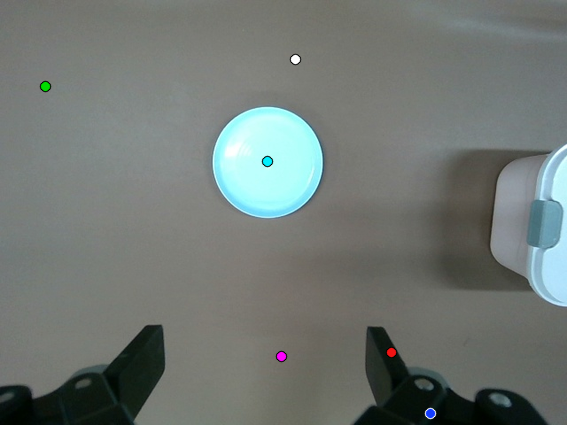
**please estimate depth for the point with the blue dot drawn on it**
Estimated at 9.3 cm.

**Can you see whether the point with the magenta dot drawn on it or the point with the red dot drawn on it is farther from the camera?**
The point with the magenta dot drawn on it is deeper.

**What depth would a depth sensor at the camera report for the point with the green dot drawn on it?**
That's 57.1 cm.

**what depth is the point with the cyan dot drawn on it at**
Looks like 58.8 cm.

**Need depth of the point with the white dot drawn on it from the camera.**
57.7 cm or so.

